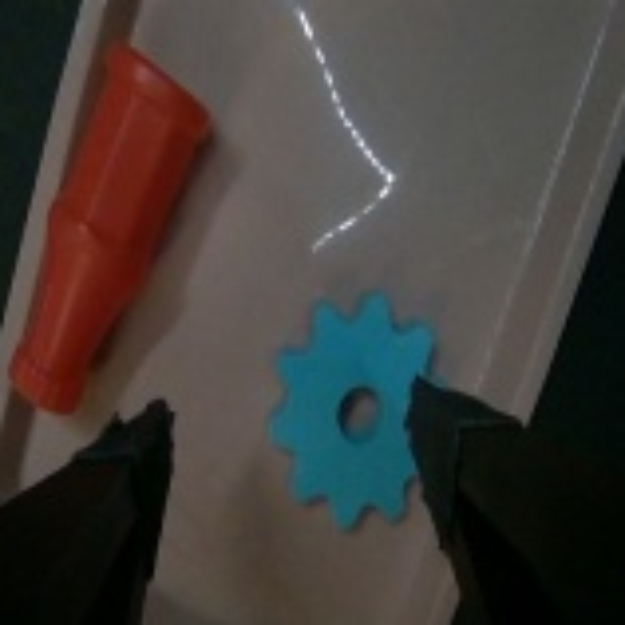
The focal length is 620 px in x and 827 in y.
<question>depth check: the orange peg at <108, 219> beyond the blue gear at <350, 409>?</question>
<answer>no</answer>
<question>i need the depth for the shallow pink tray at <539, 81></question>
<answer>18.8 centimeters</answer>
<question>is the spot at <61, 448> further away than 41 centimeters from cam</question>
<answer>no</answer>
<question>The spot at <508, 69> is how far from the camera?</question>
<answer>18.7 centimeters</answer>
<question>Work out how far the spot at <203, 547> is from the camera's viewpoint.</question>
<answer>19.1 centimeters</answer>
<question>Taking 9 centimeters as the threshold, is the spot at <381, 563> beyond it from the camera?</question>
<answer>yes</answer>
